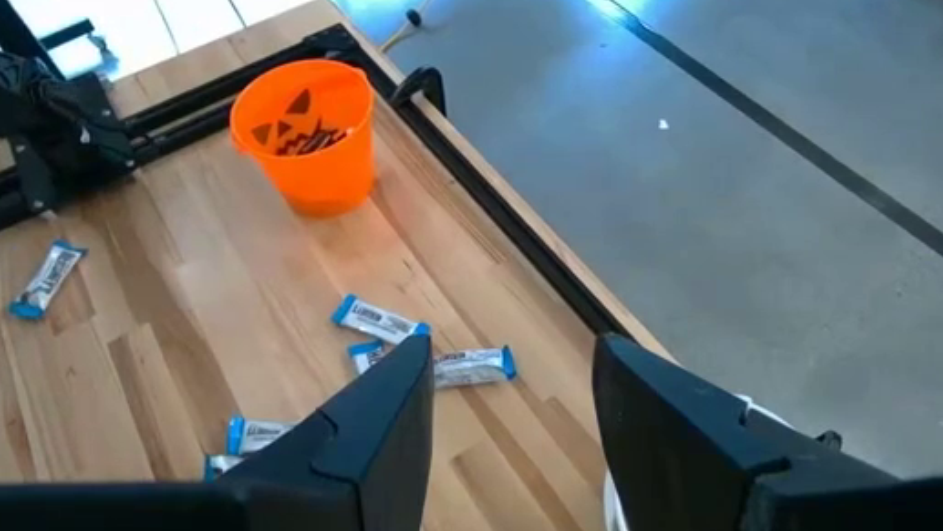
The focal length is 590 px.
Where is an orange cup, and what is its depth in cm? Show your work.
Position in the image: (301, 110)
Endpoints: (301, 61), (301, 212)
Size in the image = 212 - 61 = 151 px
Real size ~ 16.8 cm
Distance = focal length * real size / size in the image = 590 * 16.8 / 151 = 65.6 cm
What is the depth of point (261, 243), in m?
0.655
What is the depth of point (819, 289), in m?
1.572
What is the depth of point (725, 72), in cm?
206.7
